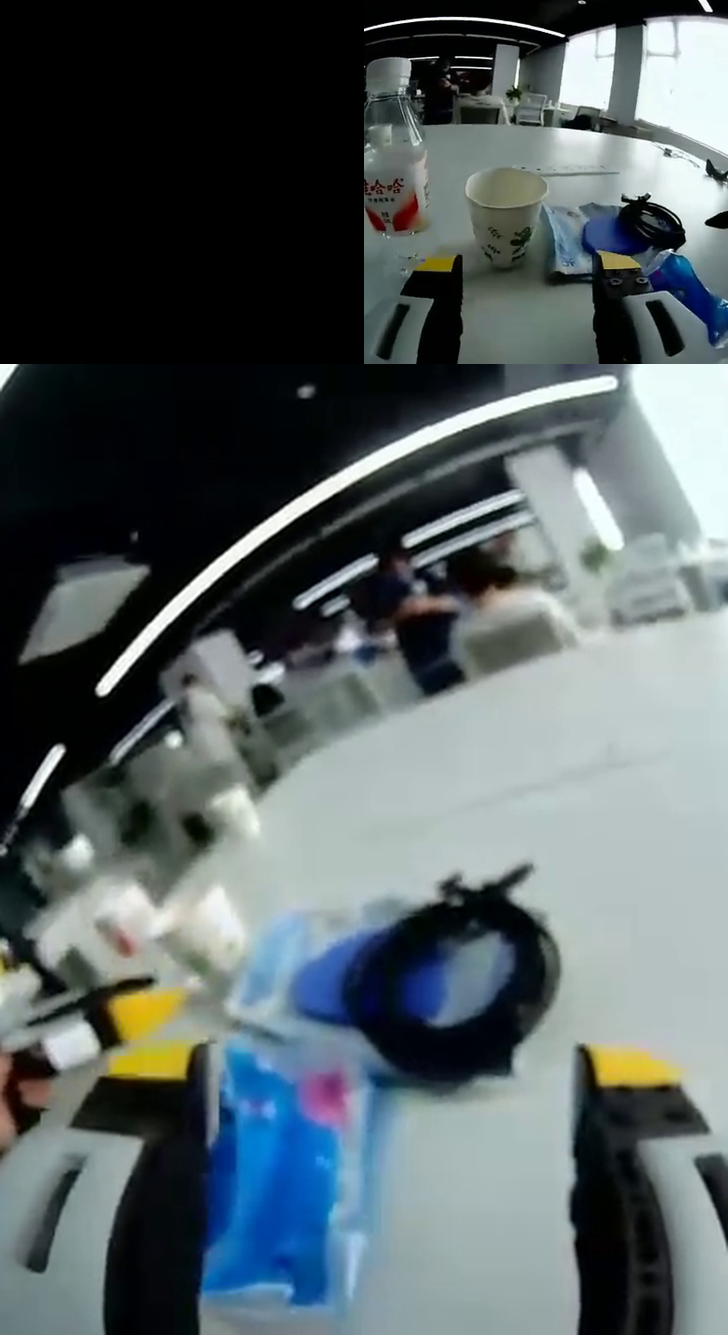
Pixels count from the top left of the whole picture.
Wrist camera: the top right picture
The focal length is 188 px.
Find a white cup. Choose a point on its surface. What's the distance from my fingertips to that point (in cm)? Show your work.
Where the fingertips would meet: at (518, 247), depth ≈ 12.4 cm
White cup: at (505, 216), depth ≈ 12.7 cm
Forward = object depth - fingertip depth = 12.7 - 12.4 = 0.3 cm
Right of the fingertips ≈ -0.9 cm
Down from the fingertips ≈ -2.2 cm
Distance = sqrt(forward^2 + right^2 + down^2) = sqrt(0.3^2 + (-0.9)^2 + (-2.2)^2) = 2.4 cm
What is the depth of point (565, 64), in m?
3.852
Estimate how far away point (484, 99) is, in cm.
158.9
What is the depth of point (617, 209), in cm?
25.7
